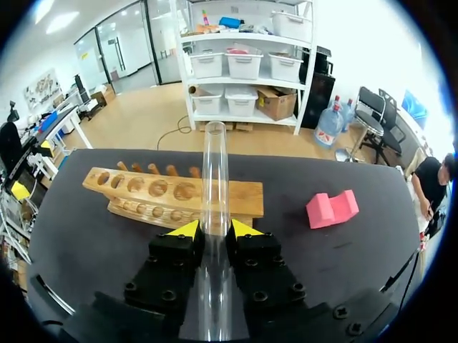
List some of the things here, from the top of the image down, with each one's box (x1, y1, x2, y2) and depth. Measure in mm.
white plastic bin: [190, 53, 224, 79], 1060 mm
white plastic bin: [269, 54, 303, 82], 1002 mm
white plastic bin: [225, 54, 263, 79], 1009 mm
white metal shelf: [188, 67, 306, 90], 1106 mm
black speaker: [293, 72, 335, 129], 1137 mm
white plastic bin: [191, 84, 223, 115], 1408 mm
white plastic bin: [225, 86, 258, 116], 1294 mm
cardboard box: [255, 86, 297, 121], 1242 mm
large plastic water bottle: [314, 103, 344, 149], 1137 mm
white metal shelf: [193, 104, 297, 126], 1437 mm
pink foam block: [306, 190, 359, 229], 163 mm

